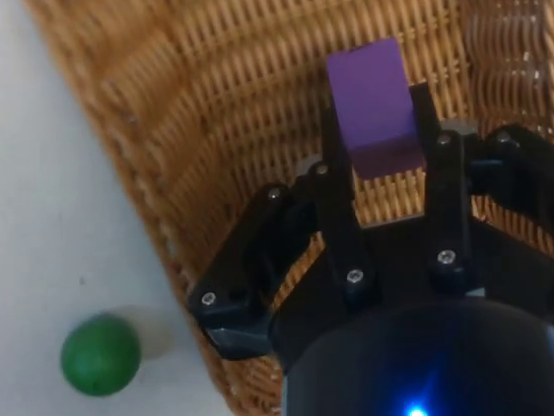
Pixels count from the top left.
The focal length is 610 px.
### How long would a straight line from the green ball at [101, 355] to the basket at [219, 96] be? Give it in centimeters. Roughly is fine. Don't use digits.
Sixteen centimetres

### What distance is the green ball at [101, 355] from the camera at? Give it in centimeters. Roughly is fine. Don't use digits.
Thirty-four centimetres

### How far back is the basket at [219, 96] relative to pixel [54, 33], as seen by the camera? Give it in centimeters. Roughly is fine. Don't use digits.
Seven centimetres

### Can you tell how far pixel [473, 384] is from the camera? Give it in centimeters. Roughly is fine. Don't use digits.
Ten centimetres

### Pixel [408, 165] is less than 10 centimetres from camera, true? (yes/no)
No

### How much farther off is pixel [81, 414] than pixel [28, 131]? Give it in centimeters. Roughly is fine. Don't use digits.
Eleven centimetres

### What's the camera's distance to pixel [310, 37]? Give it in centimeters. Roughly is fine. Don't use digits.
Twenty-eight centimetres

